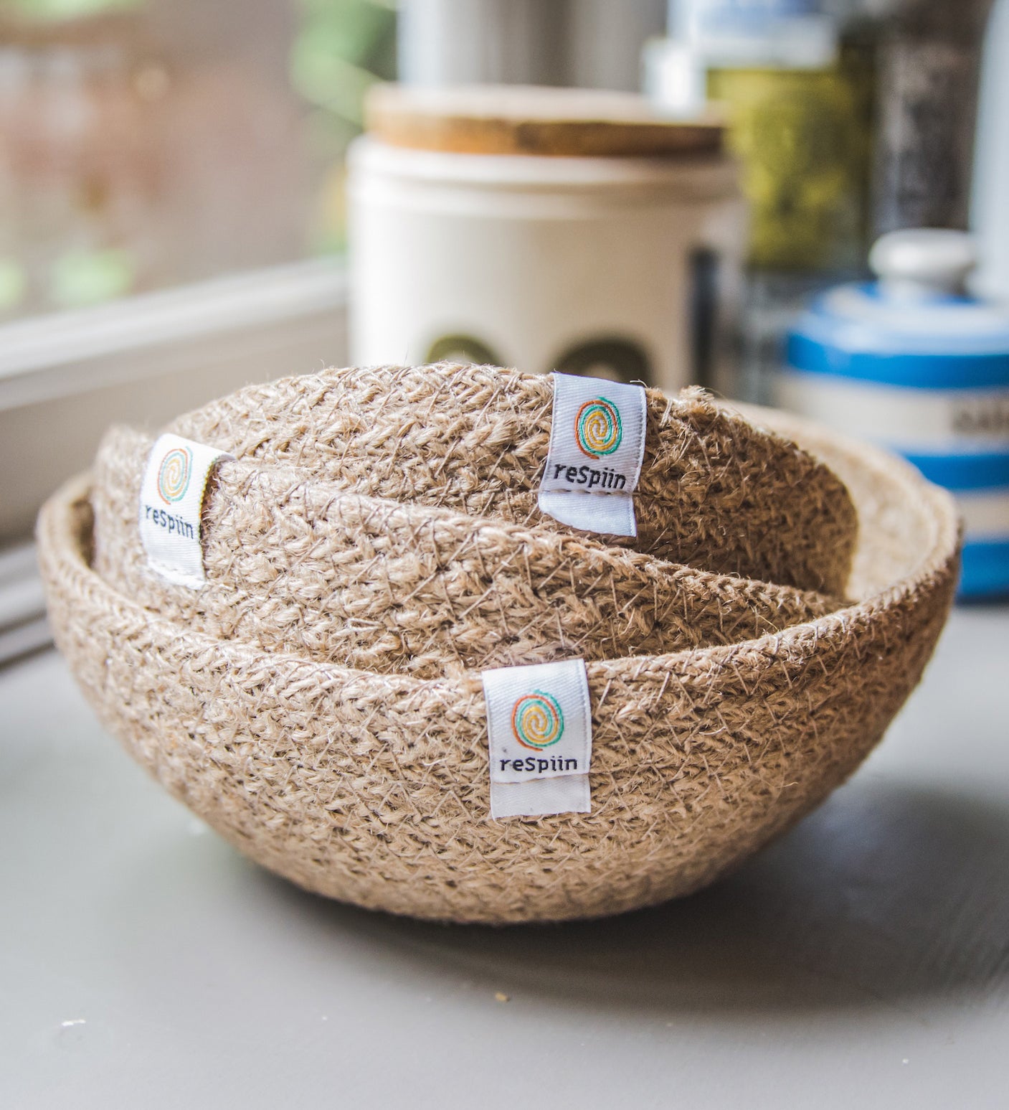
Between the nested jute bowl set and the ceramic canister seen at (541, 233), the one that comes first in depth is the nested jute bowl set.
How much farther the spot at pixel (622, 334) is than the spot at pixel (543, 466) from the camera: 226 millimeters.
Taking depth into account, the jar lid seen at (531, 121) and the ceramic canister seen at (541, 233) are 36 millimeters apart.
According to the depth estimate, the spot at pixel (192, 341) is 624 millimeters from the camera.
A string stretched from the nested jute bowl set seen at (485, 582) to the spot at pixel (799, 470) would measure 77 millimeters.
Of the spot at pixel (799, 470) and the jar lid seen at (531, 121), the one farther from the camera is the jar lid seen at (531, 121).
